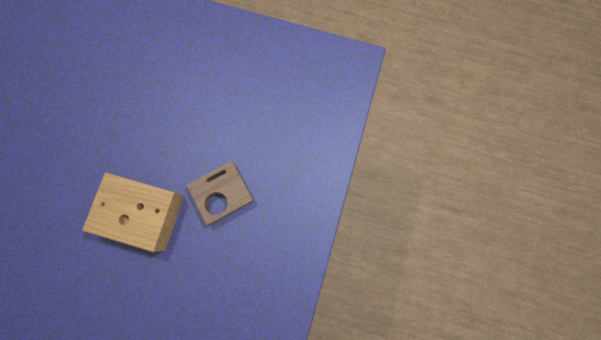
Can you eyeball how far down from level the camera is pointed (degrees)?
80
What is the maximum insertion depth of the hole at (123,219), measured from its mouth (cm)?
1.5
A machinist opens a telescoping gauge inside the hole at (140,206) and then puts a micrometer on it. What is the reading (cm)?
1.1
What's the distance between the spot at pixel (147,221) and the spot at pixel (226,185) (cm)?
12.2
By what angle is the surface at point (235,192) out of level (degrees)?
0
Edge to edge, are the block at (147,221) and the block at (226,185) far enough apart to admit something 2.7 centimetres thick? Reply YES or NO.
NO.
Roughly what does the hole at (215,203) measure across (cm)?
3.5
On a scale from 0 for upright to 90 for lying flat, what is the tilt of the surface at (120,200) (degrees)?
90
